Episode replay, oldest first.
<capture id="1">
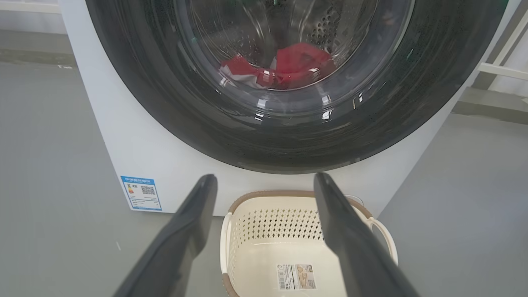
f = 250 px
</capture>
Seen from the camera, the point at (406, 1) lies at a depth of 302 mm.
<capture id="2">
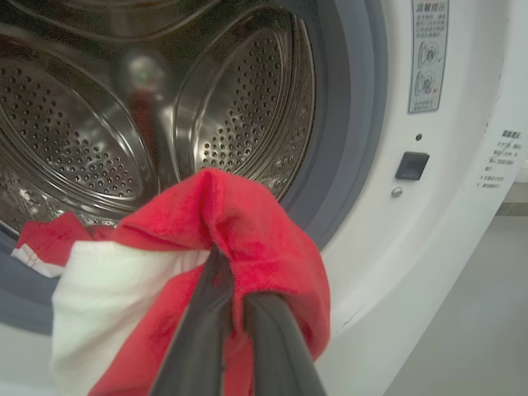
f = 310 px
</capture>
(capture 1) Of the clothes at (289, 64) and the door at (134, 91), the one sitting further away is the clothes.
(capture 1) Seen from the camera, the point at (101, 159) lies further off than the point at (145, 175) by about 186 mm.
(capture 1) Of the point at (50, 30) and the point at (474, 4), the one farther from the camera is the point at (50, 30).
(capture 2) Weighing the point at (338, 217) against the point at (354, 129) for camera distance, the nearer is the point at (354, 129).
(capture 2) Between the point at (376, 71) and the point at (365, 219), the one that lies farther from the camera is the point at (365, 219).
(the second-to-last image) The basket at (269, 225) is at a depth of 546 mm.
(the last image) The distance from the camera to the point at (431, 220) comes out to 267 mm.
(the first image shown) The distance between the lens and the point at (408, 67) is 313 mm.
